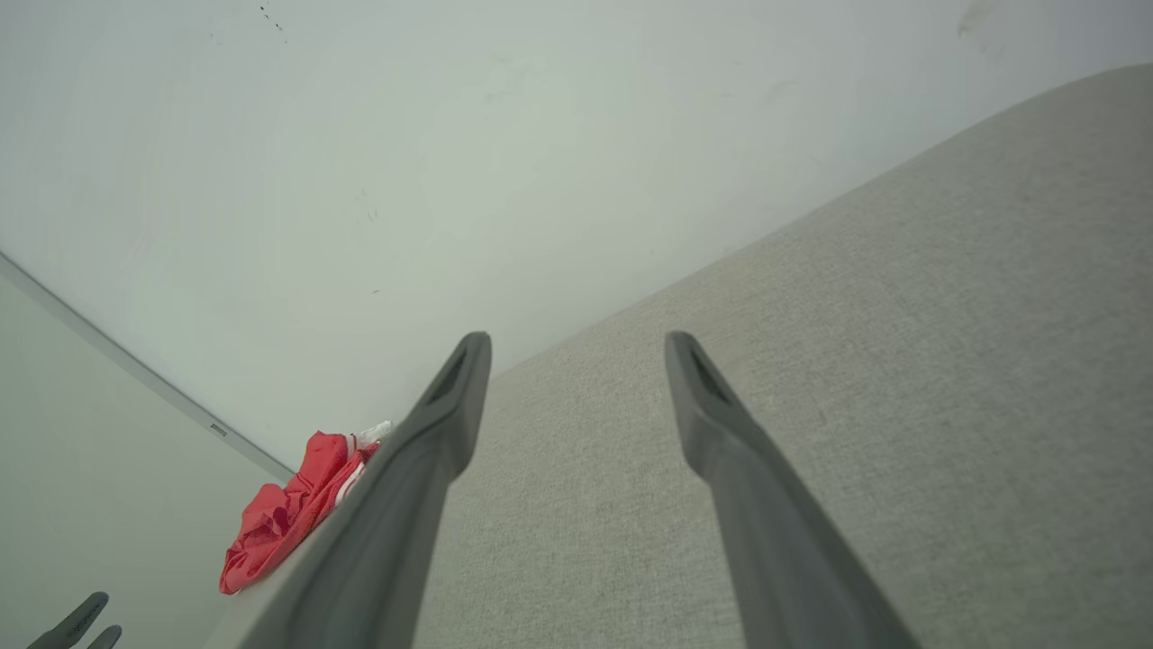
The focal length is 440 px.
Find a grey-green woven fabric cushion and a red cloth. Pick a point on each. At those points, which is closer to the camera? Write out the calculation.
Grey-green woven fabric cushion: at (922, 330), depth ≈ 23.0 cm
Red cloth: at (285, 512), depth ≈ 53.9 cm
Comparison: 23.0 < 53.9
Answer: grey-green woven fabric cushion
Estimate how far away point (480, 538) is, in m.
0.320
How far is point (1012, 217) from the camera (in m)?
0.247
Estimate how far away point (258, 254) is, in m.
0.732
